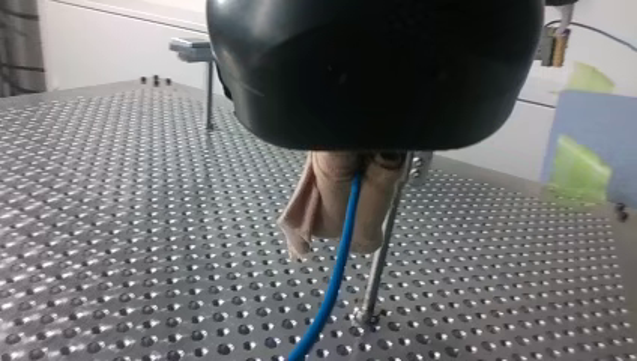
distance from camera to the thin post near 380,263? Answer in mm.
That's 294 mm.

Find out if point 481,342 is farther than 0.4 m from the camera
No

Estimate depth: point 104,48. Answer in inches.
Point 104,48 sits about 58.8 in away.

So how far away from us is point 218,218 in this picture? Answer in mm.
It's roughly 411 mm from the lens.

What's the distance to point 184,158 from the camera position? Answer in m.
Roughly 0.523 m from the viewpoint.

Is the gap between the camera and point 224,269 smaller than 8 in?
No

